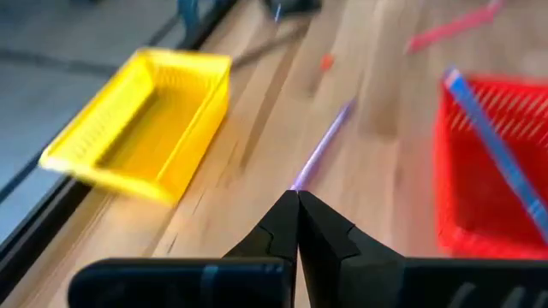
Which way — right or left — should the gripper move to back off from the orange eraser at (328, 59)? Format: JSON
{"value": "left"}

Is the straight-line separation between the lilac pen at (300, 183) and the gripper's fingertips at most 300mm? Format: JSON
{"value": true}

Should the gripper move down or up in the image to stay away from the orange eraser at (328, 59)? Format: JSON
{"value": "down"}

